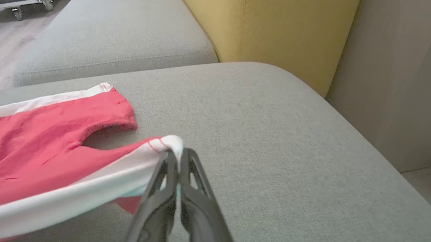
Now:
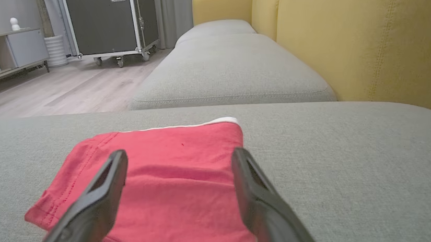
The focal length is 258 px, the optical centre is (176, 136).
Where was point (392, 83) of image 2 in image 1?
[254, 41]
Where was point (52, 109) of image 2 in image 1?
out of view
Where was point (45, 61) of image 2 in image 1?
out of view
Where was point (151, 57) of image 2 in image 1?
[55, 5]
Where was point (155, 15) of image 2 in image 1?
out of view
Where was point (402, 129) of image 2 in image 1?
[235, 93]
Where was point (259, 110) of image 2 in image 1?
[126, 83]
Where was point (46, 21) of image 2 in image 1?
out of view
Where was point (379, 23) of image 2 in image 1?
out of view
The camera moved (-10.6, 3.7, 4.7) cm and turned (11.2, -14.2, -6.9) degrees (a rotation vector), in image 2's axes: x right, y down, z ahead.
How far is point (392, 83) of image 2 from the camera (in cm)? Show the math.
In image 1: (254, 41)
Lens distortion: too large to triangulate
Depth by eye ≈ 54.8 cm
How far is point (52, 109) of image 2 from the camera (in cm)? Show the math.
In image 1: out of view, so can't triangulate
Depth by eye ≈ 176.9 cm
